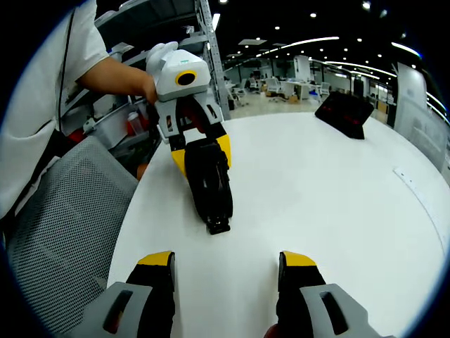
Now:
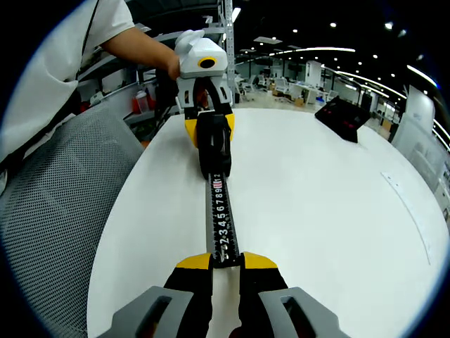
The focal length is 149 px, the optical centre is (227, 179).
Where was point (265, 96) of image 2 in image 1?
[259, 99]
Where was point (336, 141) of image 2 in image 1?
[341, 140]
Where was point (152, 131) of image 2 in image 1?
[150, 151]
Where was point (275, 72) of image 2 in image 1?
[265, 72]
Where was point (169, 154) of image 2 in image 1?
[164, 186]
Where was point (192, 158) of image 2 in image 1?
[189, 190]
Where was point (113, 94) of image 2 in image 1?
[105, 119]
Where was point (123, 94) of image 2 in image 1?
[115, 118]
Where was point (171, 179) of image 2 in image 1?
[169, 219]
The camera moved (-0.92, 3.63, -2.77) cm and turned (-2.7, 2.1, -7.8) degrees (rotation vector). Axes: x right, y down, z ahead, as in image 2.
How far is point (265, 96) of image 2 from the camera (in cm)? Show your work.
Match in image 1: (259, 99)
Lens distortion: too large to triangulate
Estimated depth ≈ 413.1 cm
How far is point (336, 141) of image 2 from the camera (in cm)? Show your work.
Match in image 1: (341, 140)
Lens distortion: too large to triangulate
Estimated depth ≈ 33.4 cm
